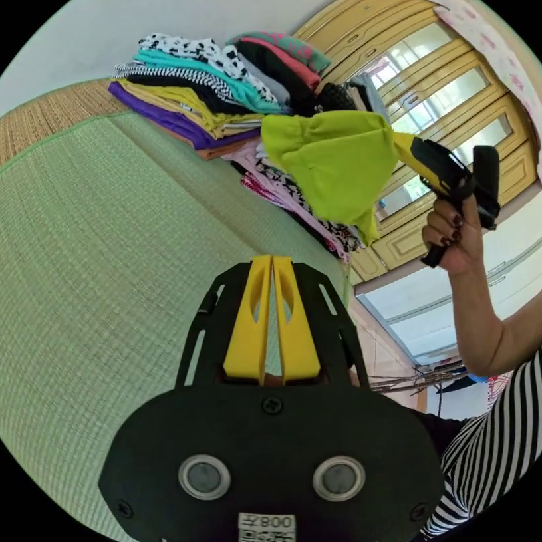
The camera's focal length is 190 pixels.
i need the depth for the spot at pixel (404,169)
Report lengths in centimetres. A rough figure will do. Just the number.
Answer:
90
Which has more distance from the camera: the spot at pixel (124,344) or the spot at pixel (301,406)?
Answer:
spot at pixel (124,344)
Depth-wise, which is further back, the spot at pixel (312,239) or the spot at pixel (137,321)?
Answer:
spot at pixel (312,239)
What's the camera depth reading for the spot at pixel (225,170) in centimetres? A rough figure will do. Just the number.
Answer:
38
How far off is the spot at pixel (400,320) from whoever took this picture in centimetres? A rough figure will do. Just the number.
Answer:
175
